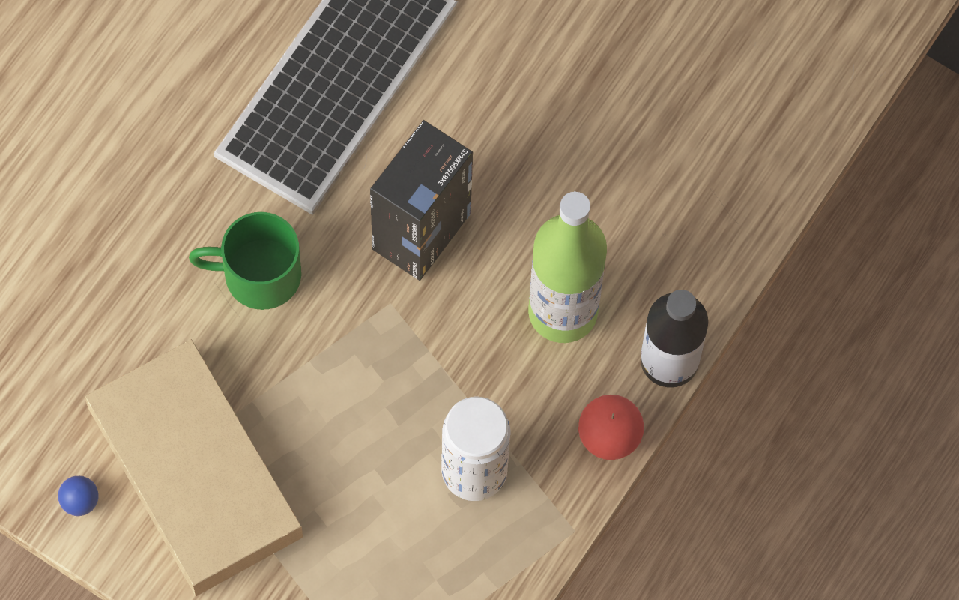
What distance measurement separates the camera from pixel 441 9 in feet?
12.226

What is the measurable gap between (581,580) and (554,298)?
85.0cm

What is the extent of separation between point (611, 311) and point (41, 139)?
25.99 inches

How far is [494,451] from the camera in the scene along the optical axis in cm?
340.2

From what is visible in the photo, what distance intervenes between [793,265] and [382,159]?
0.906 metres

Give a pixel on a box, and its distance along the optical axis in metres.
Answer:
[421,199], 3.473 metres

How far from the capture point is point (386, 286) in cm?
362.5

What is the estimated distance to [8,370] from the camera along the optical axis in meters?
3.585

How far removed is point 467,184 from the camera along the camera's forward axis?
3557mm

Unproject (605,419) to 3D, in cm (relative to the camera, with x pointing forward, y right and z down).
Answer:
(350.9, 13.3, 12.6)

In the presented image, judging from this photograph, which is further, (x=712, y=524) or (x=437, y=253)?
(x=712, y=524)

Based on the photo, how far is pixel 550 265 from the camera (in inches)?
134.85

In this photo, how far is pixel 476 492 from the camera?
3.506 meters

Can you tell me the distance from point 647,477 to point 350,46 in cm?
86.5

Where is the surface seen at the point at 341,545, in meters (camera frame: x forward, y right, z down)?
(3.521, -0.147, 0.260)

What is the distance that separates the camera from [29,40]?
3.722 metres

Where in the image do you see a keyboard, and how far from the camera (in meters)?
(330,94), 3.687 meters

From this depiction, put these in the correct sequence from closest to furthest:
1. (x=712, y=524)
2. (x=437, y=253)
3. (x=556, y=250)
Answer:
(x=556, y=250), (x=437, y=253), (x=712, y=524)

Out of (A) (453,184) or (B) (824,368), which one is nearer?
(A) (453,184)
